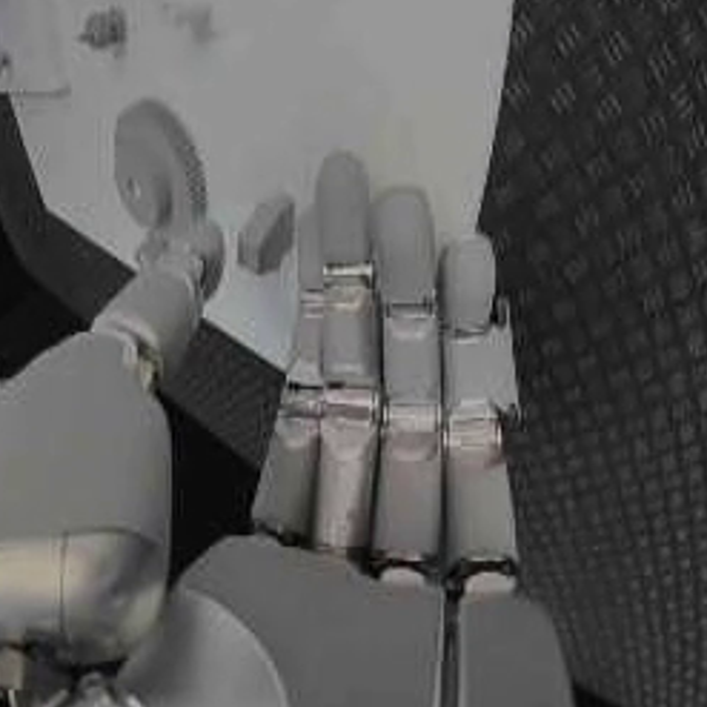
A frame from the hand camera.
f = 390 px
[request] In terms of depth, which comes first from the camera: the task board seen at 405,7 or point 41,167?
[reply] Pretty sure it's the task board seen at 405,7.
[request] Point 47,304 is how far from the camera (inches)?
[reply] Approximately 35.2 inches.
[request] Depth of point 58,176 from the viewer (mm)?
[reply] It's roughly 238 millimetres from the lens.
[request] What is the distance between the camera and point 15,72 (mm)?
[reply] Roughly 169 millimetres from the viewpoint.
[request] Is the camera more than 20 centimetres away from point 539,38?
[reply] No
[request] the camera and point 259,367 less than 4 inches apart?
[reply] No
